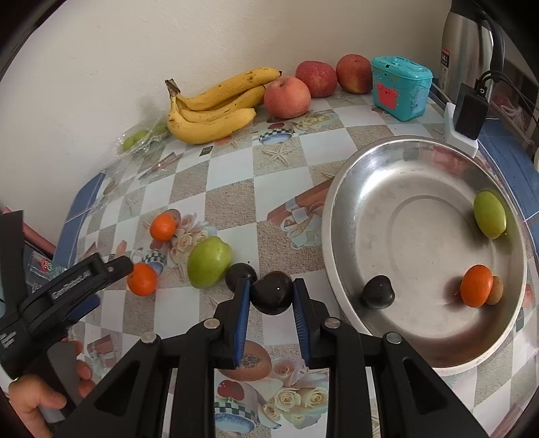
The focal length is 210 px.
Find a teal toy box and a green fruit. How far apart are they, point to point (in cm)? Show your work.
Teal toy box: pixel (401, 83), depth ≈ 17.7 cm
Green fruit: pixel (208, 262), depth ≈ 17.7 cm
Offset in the image plane ≈ 32.1 cm
Depth offset = 17.7 - 17.7 = 0.0 cm
Distance = √(offset in the image plane² + depth offset²) = √(32.1² + 0.0²) = 32.1 cm
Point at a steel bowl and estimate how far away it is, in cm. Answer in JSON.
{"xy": [397, 218], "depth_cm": 17.6}
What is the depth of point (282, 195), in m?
0.224
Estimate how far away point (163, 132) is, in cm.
36.0
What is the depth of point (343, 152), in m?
0.229
